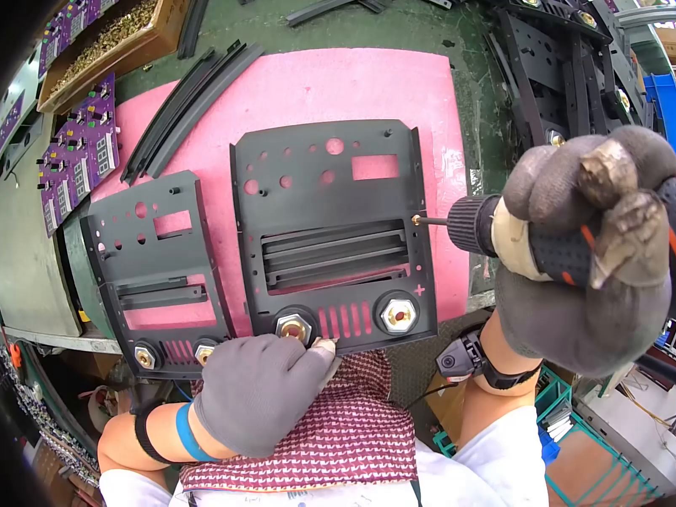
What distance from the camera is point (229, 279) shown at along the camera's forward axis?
220 millimetres

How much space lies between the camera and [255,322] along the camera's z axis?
20.2cm

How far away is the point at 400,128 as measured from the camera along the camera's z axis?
0.200m

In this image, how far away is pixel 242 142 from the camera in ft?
0.626

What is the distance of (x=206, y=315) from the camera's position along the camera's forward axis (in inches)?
8.77

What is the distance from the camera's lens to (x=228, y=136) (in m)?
0.190

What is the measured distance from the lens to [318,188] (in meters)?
0.206

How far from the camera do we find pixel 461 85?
0.655ft
